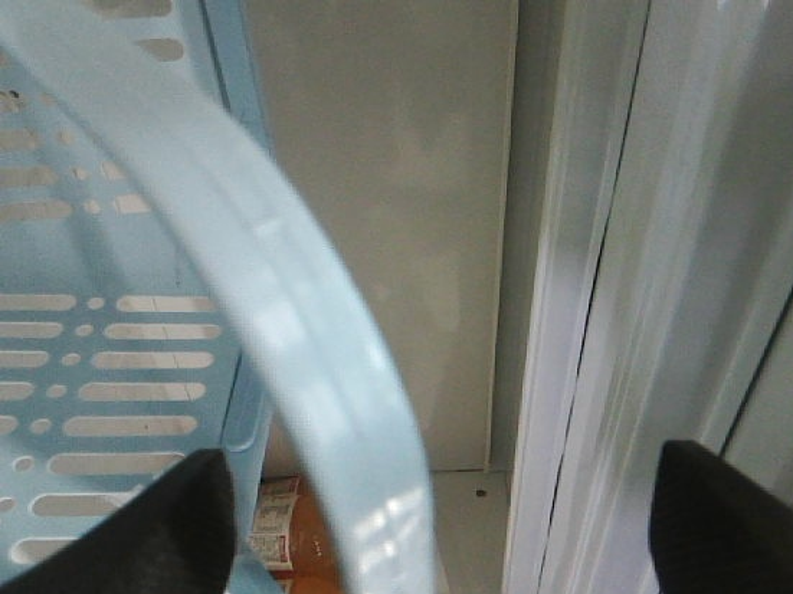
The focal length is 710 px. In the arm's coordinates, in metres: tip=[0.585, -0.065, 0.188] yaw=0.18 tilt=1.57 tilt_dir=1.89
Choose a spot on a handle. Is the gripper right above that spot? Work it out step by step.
Handle: pixel (282, 288)
Going straight down, the gripper lands at: (442, 494)
Offset right in the image ~ -0.043 m
Offset up in the image ~ -0.034 m (measured parallel to the ground, though from here the point appears above the landing spot)
Image right, in the arm's axes = (cos(yaw), sin(yaw)) = (cos(0.18), sin(0.18)) = (0.984, 0.179)
Image up, in the arm's axes = (-sin(yaw), cos(yaw)) = (-0.179, 0.984)
Move = offset right * image right + offset up * image up = -0.043 * (0.984, 0.179) + (-0.034) * (-0.179, 0.984) = (-0.036, -0.041) m
Goal = tip + move = (0.585, -0.065) + (-0.036, -0.041) = (0.549, -0.106) m
Length of the move = sqrt((-0.036)**2 + (-0.041)**2) = 0.055 m
Lined up (within 0.02 m)? 0.055 >= 0.02, so no
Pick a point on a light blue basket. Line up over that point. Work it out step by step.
Light blue basket: pixel (174, 286)
Going straight down, the gripper lands at: (442, 494)
Offset right in the image ~ 0.006 m (measured parallel to the ground, though from here the point appears left of the landing spot)
Offset up in the image ~ 0.219 m
Image right, in the arm's axes = (cos(yaw), sin(yaw)) = (cos(0.18), sin(0.18)) = (0.984, 0.179)
Image up, in the arm's axes = (-sin(yaw), cos(yaw)) = (-0.179, 0.984)
Move = offset right * image right + offset up * image up = 0.006 * (0.984, 0.179) + 0.219 * (-0.179, 0.984) = (-0.033, 0.217) m
Goal = tip + move = (0.585, -0.065) + (-0.033, 0.217) = (0.552, 0.152) m
Length of the move = sqrt((-0.033)**2 + 0.217**2) = 0.219 m
Lined up before moving (within 0.02 m)? 0.219 >= 0.02, so no
